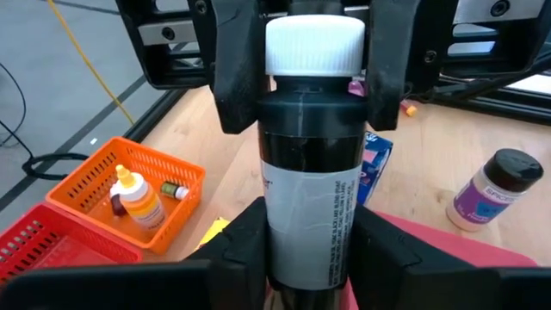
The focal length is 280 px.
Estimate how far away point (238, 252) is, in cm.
6.4
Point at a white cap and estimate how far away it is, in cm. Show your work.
Location: (313, 45)
Endpoints: (265, 44), (362, 46)
Span in pixels = √((362 − 265)² + (46 − 44)²) = 97 px
True span ≈ 2.5 cm
Depth = focal length × true span ÷ span in pixels = 280 × 2.5 ÷ 97 = 7.2 cm
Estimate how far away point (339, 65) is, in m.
0.068
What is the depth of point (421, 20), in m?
0.103
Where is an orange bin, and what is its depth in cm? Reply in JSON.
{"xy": [95, 176], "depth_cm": 36.1}
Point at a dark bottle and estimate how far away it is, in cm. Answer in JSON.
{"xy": [311, 172], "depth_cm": 7.2}
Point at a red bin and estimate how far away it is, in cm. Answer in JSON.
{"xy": [52, 250], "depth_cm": 32.8}
